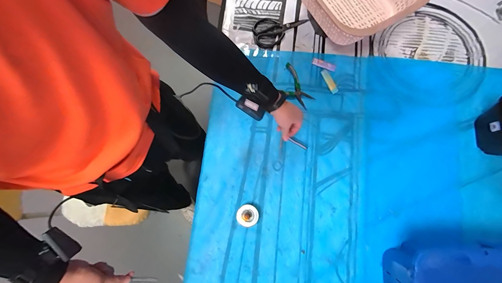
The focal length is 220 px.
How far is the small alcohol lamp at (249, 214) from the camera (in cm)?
62.7
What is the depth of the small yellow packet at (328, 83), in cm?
70.5
